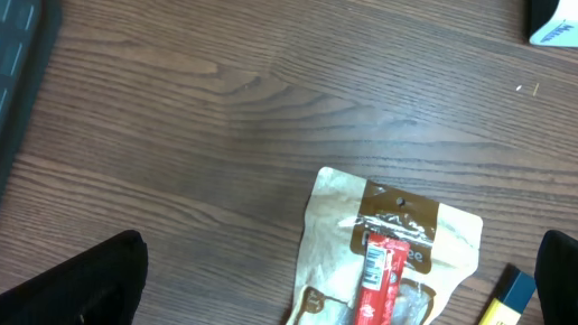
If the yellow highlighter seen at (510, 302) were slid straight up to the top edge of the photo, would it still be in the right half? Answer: Yes.
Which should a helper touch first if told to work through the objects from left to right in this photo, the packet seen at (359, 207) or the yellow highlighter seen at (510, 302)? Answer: The packet.
